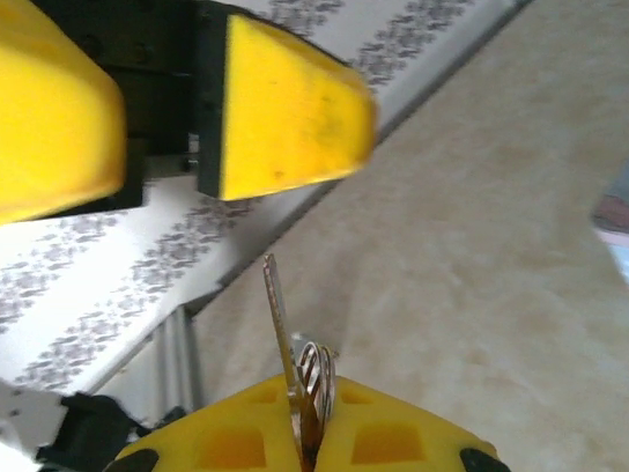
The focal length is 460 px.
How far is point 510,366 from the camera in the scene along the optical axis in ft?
1.103

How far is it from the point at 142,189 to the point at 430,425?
0.117 m

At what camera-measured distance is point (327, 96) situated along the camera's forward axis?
11.7 cm

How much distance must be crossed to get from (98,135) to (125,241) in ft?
2.176

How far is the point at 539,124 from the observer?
481 mm

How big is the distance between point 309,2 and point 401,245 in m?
0.370

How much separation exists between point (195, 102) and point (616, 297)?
31.3cm

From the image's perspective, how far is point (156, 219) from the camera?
2.213 ft

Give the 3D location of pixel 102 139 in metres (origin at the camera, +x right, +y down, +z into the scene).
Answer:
(-0.029, -0.013, 0.060)

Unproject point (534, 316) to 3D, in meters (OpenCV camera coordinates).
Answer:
(0.167, 0.061, 0.349)

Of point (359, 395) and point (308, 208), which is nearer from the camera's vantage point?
point (359, 395)

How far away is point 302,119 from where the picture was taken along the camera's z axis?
123mm

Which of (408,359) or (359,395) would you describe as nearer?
(359,395)

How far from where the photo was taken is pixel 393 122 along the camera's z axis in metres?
0.733

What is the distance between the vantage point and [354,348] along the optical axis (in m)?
0.443

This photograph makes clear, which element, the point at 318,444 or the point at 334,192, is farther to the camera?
the point at 334,192

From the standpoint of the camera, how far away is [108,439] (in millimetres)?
405
